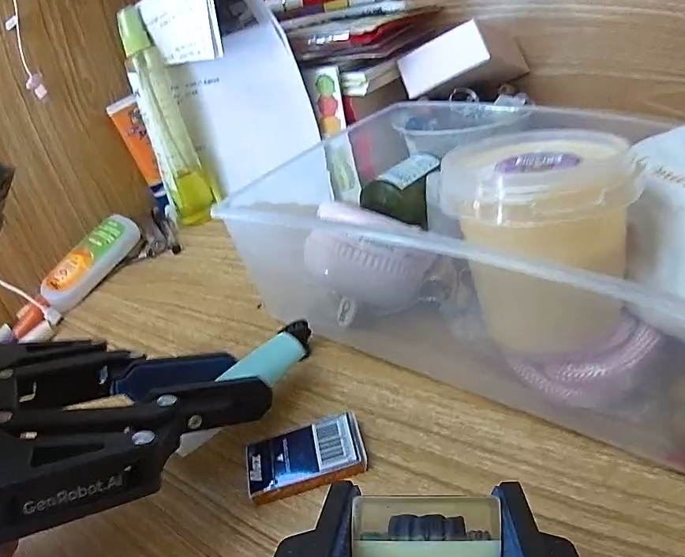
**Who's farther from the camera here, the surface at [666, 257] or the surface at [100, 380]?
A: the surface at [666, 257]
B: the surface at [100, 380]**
B

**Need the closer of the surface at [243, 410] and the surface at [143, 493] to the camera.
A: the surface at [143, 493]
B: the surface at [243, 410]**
A

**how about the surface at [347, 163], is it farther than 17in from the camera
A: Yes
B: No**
B

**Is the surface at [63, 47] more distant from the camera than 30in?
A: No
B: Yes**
A

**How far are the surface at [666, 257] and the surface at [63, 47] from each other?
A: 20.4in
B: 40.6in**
A

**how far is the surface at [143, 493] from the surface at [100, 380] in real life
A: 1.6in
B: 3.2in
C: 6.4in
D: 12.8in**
B

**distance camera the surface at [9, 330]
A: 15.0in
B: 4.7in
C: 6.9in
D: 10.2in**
A

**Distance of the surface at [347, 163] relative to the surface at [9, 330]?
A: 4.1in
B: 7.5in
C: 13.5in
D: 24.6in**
C

